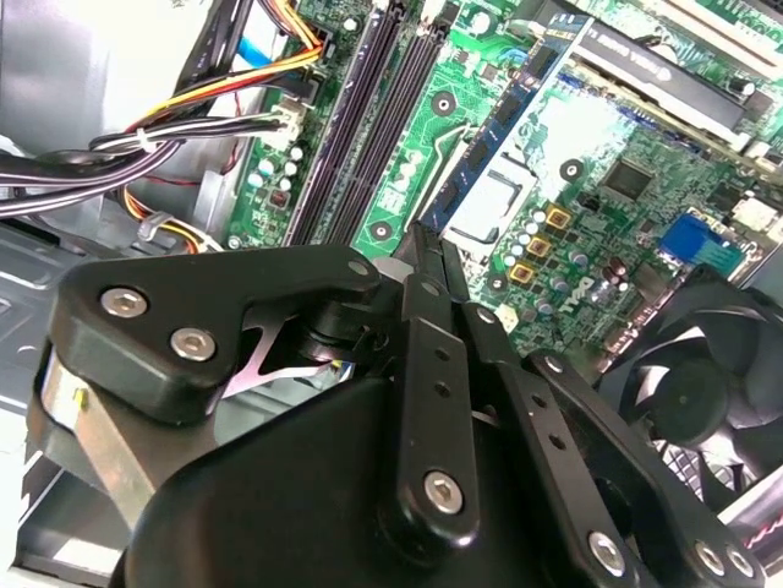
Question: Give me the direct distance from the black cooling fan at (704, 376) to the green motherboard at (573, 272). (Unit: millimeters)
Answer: 99

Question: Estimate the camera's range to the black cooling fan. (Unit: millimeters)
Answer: 194

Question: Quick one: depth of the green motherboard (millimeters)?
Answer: 280

